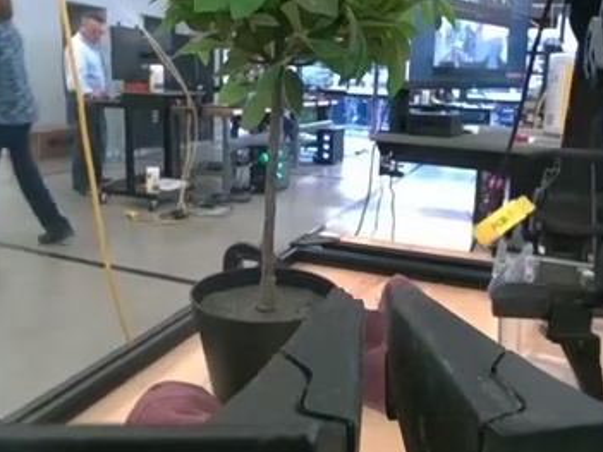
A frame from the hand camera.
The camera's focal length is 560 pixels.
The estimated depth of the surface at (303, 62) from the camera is 0.42 m.
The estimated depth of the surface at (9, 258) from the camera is 3.46 m.
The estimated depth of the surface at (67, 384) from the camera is 0.47 m.
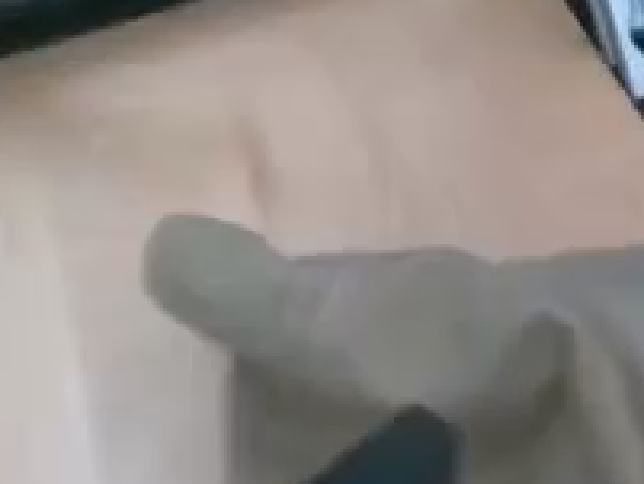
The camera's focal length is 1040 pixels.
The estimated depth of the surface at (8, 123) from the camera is 0.34 m.
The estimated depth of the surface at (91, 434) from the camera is 0.28 m.
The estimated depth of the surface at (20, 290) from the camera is 0.31 m.
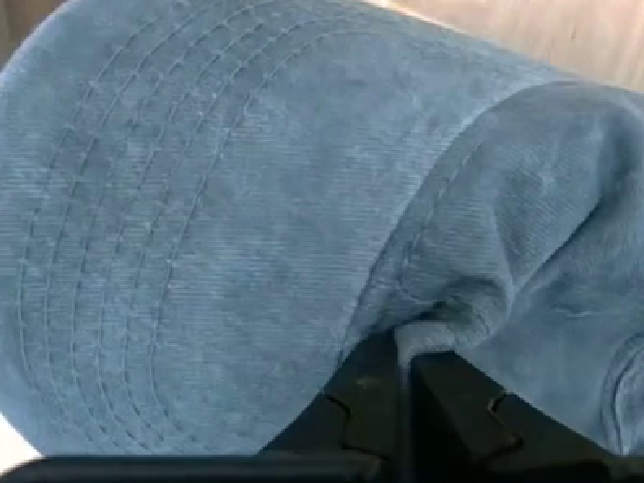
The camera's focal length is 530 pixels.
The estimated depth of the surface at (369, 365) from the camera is 0.08 m.
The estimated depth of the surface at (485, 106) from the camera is 0.11 m.
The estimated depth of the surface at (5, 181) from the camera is 0.10 m.
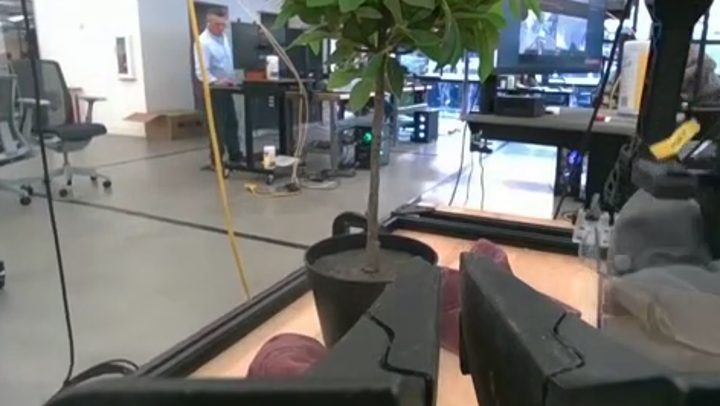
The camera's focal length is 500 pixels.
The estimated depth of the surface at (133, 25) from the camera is 6.01 m.
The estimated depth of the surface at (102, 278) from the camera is 2.79 m.
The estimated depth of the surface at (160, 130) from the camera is 6.25 m.
